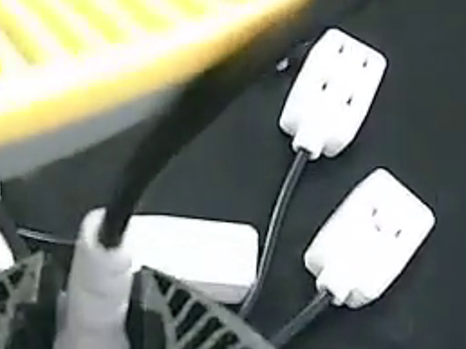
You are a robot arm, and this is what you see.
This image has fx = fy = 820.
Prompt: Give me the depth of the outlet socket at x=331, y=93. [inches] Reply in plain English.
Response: The outlet socket at x=331, y=93 has a depth from the camera of 13.1 inches.

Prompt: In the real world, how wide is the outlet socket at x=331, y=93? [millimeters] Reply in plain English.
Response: The estimated width of the outlet socket at x=331, y=93 is 32 millimeters.

